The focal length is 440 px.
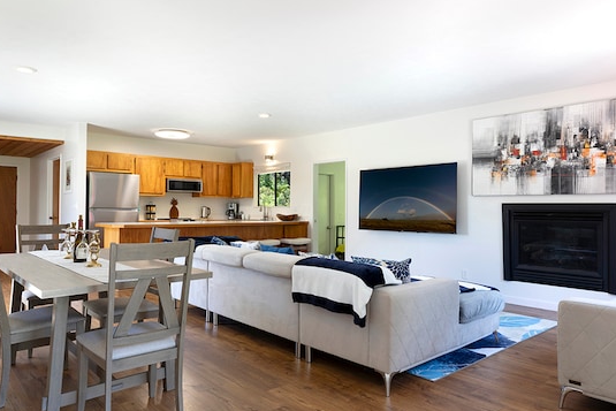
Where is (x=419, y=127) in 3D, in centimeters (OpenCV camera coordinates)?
(156, -110, 619)

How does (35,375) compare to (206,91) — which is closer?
(35,375)

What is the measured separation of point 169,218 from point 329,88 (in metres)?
5.24

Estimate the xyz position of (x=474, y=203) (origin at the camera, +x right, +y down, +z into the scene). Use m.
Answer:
(2.11, -0.03, 5.64)

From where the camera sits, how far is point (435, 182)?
233 inches

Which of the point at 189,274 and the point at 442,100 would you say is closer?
the point at 189,274

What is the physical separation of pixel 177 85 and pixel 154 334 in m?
3.11

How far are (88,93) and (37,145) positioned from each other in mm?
3349

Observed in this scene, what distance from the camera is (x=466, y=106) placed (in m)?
5.65

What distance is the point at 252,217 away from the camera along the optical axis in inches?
362

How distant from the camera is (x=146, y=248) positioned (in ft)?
7.06

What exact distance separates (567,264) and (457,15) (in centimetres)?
335

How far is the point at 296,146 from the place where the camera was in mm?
8142

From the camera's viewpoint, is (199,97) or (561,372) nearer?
(561,372)

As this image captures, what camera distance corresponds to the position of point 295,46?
3.52 metres

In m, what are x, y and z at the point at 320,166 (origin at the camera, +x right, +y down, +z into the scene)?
(0.25, -0.80, 8.96)

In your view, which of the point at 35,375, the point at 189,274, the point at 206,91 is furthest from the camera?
the point at 206,91

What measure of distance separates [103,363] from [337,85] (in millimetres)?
3496

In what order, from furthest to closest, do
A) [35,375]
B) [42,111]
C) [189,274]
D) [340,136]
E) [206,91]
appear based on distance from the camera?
[340,136], [42,111], [206,91], [35,375], [189,274]

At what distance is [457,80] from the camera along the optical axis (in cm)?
448

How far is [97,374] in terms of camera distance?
9.10ft

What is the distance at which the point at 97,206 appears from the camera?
712cm

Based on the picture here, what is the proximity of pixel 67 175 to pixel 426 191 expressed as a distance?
5.66 m
